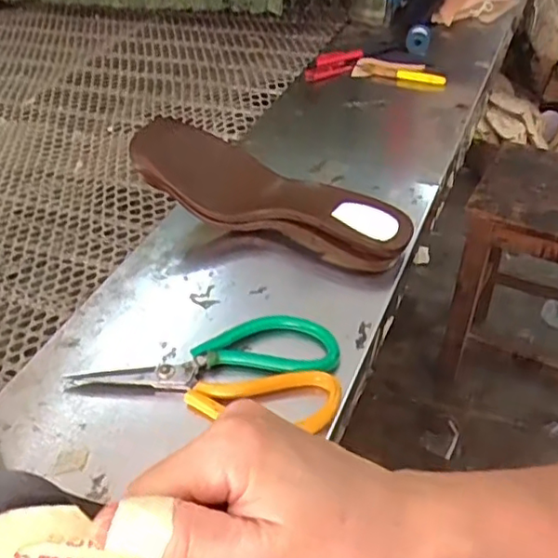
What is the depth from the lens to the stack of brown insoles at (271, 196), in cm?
53.3
